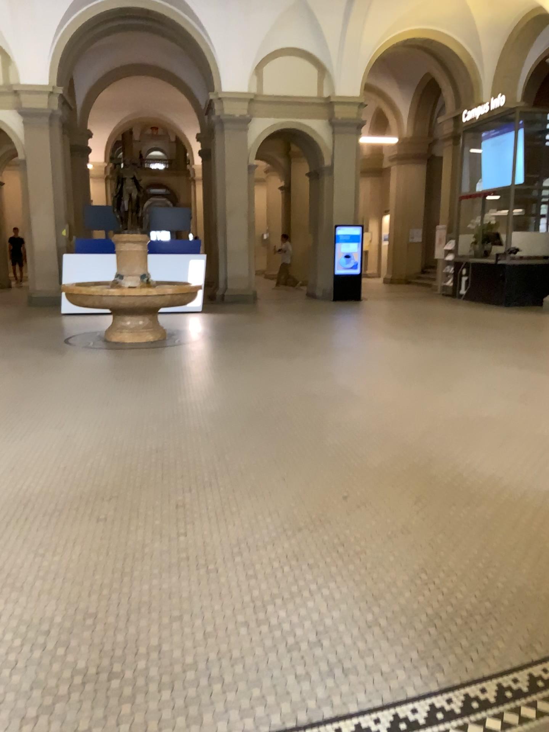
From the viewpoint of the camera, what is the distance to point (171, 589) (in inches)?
97.3

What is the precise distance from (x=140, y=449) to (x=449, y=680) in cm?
266

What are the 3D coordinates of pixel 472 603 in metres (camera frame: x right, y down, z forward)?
(0.76, 0.93, 2.37)

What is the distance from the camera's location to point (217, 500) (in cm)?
331

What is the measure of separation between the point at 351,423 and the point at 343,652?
266 centimetres

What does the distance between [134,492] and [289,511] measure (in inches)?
35.1

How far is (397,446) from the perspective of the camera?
165 inches

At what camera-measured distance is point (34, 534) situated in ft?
9.52

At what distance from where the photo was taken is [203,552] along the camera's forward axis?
2.77 metres

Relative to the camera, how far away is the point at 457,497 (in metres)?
3.34

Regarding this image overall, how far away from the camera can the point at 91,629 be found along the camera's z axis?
2213mm

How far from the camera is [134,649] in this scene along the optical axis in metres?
2.10

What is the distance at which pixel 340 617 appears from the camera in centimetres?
228

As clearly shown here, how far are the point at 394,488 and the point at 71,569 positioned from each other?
1.77 m

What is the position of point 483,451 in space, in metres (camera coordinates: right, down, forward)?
(1.38, 0.59, 4.07)

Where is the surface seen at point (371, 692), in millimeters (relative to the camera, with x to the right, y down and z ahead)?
(298, 1018, 1894)

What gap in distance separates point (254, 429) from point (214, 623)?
2.35m
